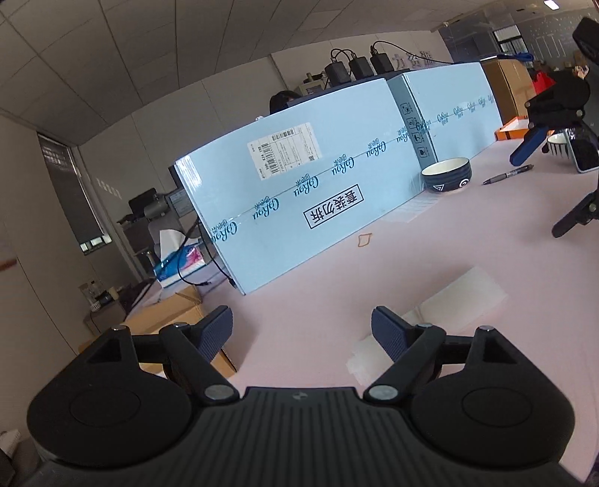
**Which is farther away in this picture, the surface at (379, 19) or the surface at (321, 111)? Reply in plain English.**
Of the surface at (379, 19) and the surface at (321, 111), the one farther from the camera is the surface at (379, 19).

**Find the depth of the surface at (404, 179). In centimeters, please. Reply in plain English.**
From the lens, the surface at (404, 179) is about 59.0 cm away.

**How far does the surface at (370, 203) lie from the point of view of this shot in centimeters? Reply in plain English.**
Along the camera's viewing axis, the surface at (370, 203) is 57.3 cm out.

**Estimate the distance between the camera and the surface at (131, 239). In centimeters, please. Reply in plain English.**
The scene depth at the surface at (131, 239) is 340.0 cm.

